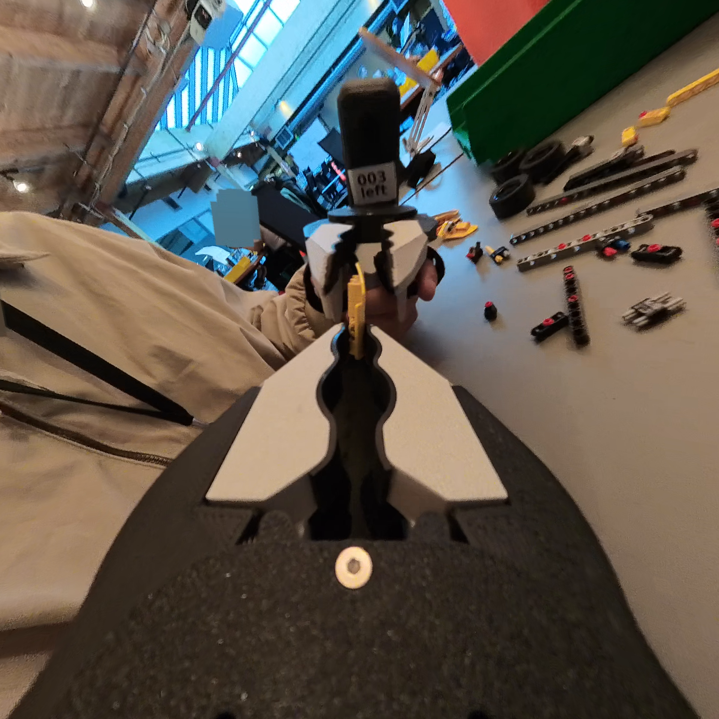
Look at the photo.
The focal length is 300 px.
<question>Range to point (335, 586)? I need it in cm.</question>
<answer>About 4.7 cm.</answer>
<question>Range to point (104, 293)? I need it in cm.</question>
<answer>About 28.7 cm.</answer>
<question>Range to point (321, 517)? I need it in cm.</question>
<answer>About 20.6 cm.</answer>
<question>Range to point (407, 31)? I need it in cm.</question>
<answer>About 336.6 cm.</answer>
